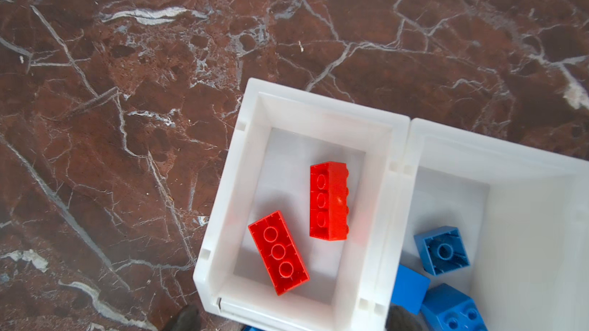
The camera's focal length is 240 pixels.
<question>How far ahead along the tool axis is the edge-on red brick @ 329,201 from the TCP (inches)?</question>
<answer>about 5 in</answer>
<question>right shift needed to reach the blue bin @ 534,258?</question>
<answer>yes</answer>
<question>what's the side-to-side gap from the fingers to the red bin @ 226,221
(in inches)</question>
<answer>left 2 in</answer>
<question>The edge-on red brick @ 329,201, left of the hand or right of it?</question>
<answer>right</answer>
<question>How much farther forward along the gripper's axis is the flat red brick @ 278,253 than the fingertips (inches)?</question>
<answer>about 4 in</answer>
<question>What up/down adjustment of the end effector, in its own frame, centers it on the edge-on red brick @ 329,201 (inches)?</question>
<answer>down 1 in</answer>
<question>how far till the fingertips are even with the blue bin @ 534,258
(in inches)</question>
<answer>about 3 in</answer>
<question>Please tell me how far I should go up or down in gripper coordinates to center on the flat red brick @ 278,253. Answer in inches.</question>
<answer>down 3 in</answer>
